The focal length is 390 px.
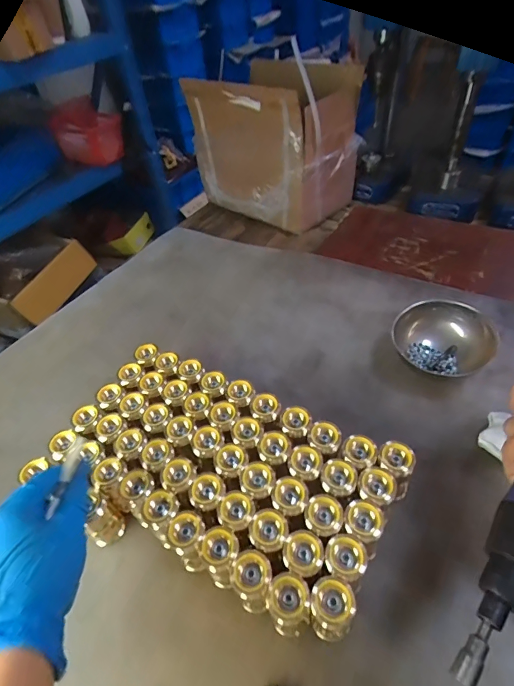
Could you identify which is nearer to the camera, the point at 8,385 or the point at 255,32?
the point at 8,385

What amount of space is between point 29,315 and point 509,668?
1.228 metres

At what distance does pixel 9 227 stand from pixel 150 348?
0.864 metres

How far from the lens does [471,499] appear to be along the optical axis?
0.366m

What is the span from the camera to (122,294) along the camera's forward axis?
0.641 metres

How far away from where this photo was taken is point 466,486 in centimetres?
37.6

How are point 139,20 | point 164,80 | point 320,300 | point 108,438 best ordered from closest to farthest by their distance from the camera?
point 108,438 → point 320,300 → point 139,20 → point 164,80

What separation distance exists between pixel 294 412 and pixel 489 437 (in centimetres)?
19.3

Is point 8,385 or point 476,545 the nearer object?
point 476,545

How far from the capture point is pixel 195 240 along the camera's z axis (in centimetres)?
71.7

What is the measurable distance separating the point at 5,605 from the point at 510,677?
0.342 metres

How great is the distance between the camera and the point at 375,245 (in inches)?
26.14

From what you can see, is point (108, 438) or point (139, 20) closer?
point (108, 438)

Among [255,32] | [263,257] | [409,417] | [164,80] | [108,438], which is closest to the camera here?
[108,438]

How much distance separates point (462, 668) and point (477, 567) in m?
0.135

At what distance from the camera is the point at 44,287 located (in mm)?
1162

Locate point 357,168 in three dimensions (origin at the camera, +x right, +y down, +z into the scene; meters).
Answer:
(0.203, -0.353, 0.790)

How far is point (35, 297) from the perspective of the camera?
1.138 meters

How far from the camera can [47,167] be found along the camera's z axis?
43.46 inches

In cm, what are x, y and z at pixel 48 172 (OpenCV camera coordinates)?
(-59.3, -48.7, 111.3)

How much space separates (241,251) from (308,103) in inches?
9.88

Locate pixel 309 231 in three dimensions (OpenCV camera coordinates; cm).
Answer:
(10.0, -21.4, 75.1)

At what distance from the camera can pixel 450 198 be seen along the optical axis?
696mm
